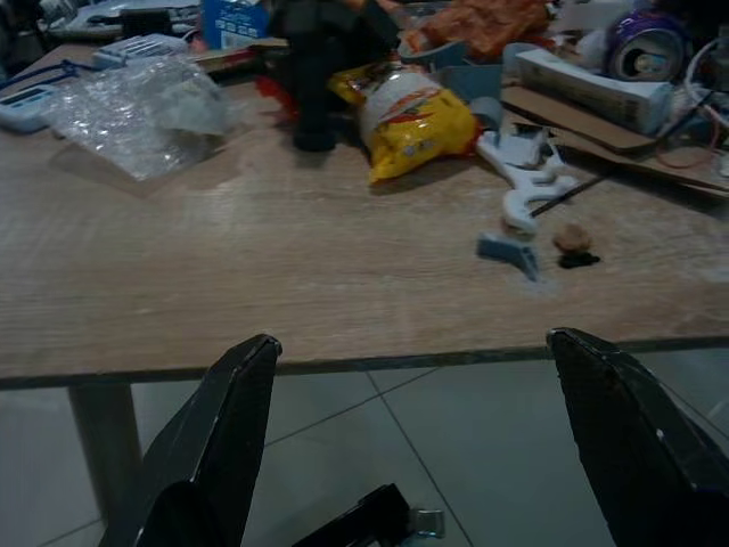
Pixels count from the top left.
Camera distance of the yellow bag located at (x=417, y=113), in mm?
It's roughly 312 millimetres from the lens.

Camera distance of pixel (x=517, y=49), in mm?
It's roughly 452 millimetres from the lens.

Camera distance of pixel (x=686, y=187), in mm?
It's roughly 313 millimetres from the lens.

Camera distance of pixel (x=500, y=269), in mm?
It's roughly 255 millimetres from the lens.

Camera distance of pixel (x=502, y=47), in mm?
It's roughly 479 millimetres from the lens.

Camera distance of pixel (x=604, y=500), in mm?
It's roughly 86 millimetres from the lens.

